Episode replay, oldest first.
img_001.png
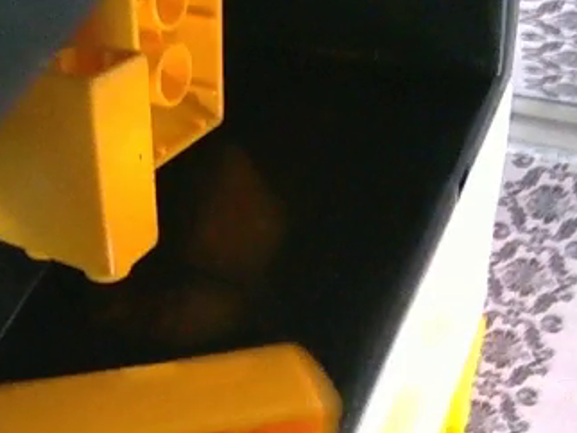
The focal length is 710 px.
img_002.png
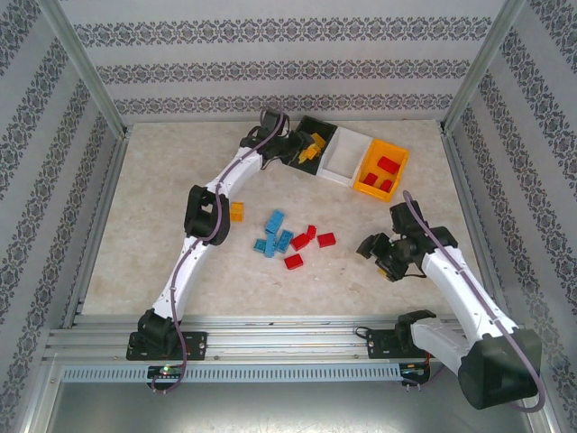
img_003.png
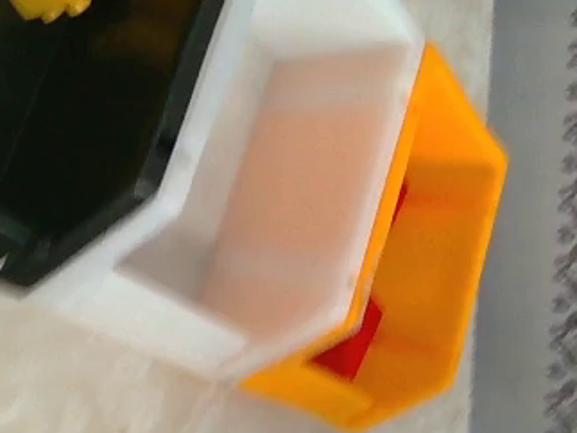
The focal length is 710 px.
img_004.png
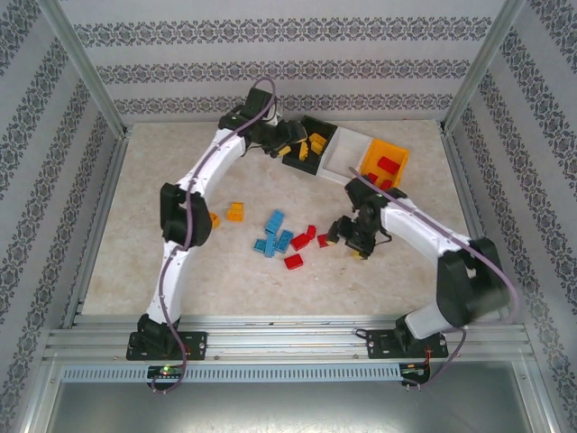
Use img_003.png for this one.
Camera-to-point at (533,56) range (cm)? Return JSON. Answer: {"result_cm": 65.4}
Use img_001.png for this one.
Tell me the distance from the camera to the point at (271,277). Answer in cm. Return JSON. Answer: {"result_cm": 14.8}
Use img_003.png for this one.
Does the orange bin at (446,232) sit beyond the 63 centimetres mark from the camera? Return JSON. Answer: {"result": false}
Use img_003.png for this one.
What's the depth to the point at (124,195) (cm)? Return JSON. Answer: {"result_cm": 21.4}
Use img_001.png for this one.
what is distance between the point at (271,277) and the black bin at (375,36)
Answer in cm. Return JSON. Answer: {"result_cm": 6.0}
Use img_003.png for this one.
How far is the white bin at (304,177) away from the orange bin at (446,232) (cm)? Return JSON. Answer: {"result_cm": 12.6}
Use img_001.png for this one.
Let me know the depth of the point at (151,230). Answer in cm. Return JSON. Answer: {"result_cm": 13.2}
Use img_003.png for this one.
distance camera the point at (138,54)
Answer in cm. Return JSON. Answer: {"result_cm": 24.3}
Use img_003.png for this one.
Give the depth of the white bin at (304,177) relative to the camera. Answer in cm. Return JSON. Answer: {"result_cm": 34.3}
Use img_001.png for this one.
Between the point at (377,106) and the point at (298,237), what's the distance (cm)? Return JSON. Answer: {"result_cm": 3.7}
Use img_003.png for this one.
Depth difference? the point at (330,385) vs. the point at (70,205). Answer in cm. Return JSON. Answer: {"result_cm": 14.1}
